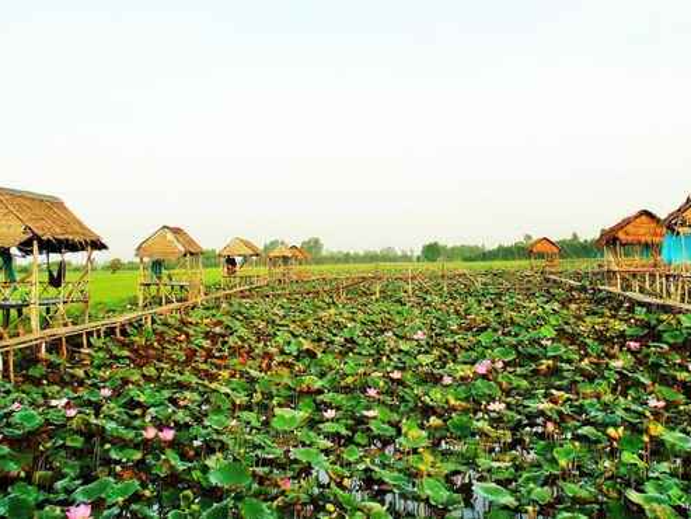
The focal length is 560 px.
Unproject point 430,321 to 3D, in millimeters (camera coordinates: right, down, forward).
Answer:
(1794, 1304, 11631)

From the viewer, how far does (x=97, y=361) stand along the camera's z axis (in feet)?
28.9

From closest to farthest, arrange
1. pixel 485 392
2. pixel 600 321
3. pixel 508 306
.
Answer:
pixel 485 392 → pixel 600 321 → pixel 508 306

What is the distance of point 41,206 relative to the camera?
11.3 m

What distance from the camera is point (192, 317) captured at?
578 inches

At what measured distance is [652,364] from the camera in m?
6.68

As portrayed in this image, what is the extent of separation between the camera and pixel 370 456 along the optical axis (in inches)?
170

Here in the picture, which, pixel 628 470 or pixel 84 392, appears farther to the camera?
pixel 84 392

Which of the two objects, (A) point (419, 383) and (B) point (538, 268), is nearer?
(A) point (419, 383)

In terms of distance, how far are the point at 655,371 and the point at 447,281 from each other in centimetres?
2329

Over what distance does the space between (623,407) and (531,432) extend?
2.66ft

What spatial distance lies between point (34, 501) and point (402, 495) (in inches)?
87.4

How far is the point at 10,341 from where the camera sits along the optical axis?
8.80 metres

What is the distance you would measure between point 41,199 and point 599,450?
435 inches

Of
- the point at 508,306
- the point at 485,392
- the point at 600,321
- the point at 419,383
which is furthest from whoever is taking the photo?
the point at 508,306

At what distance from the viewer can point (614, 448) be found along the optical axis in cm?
414

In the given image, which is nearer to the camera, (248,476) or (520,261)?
(248,476)

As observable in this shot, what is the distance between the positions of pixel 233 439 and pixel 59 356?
253 inches

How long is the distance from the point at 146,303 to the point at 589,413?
57.9 feet

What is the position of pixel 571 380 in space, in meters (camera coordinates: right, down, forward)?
(2.52, 1.36, 6.08)

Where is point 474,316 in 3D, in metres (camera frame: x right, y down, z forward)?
(2.84, 1.25, 12.15)

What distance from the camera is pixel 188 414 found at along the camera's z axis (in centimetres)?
523

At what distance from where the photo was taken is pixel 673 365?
6400 mm
